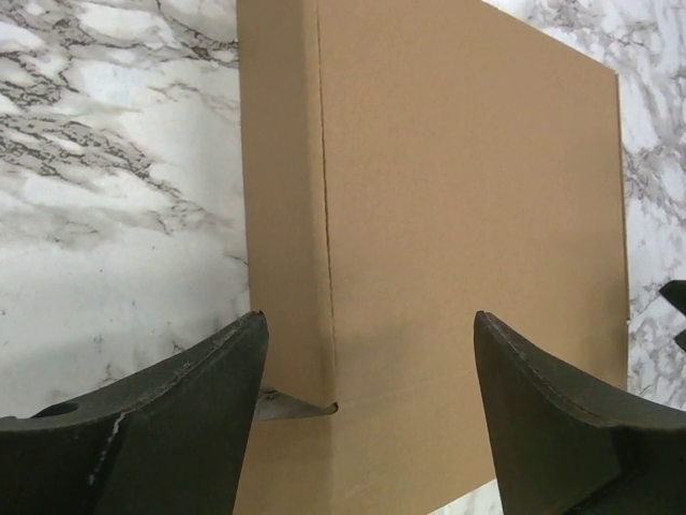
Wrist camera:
### Is the separation between point x=494, y=190 and the camera under 50 centimetres? (yes/no)
yes

### Need depth of point x=109, y=212 from the camera. Round it.
approx. 19 centimetres

### Depth to point x=265, y=201, please. Round it.
approx. 20 centimetres

